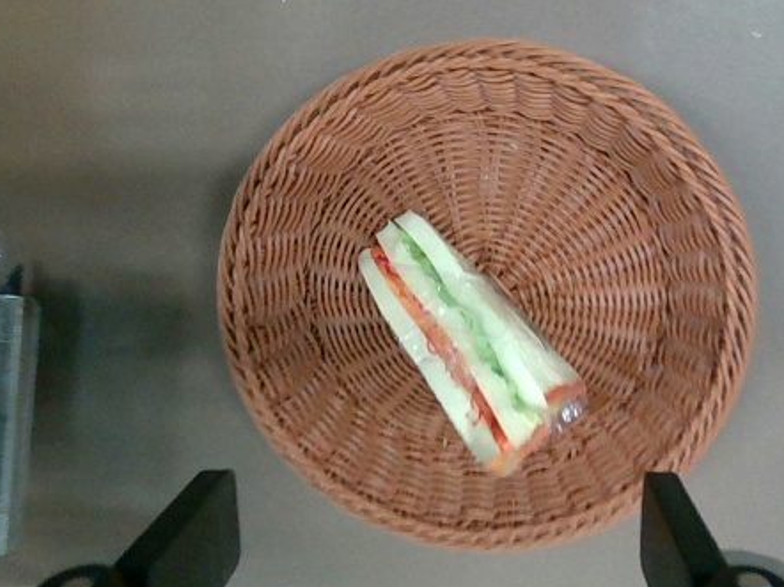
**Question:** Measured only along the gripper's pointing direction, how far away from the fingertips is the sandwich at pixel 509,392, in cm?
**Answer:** Looks like 15.2 centimetres.

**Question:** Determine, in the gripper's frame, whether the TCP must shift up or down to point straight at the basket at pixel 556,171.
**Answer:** It's up in the gripper's frame.

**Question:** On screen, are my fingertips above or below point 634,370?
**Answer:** In the picture, the fingertips are below point 634,370.

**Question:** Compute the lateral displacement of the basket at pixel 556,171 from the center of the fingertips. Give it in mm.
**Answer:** Probably 47 millimetres right.

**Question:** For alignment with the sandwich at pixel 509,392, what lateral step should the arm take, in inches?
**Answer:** From here, 0.8 inches right.

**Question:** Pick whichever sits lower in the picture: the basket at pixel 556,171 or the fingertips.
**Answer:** In the picture, the fingertips appear lower than the basket at pixel 556,171.

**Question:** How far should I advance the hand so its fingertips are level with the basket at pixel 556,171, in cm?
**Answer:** About 24.1 centimetres.

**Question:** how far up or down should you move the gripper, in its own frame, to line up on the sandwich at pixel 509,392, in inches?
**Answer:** Move 1.4 inches down.

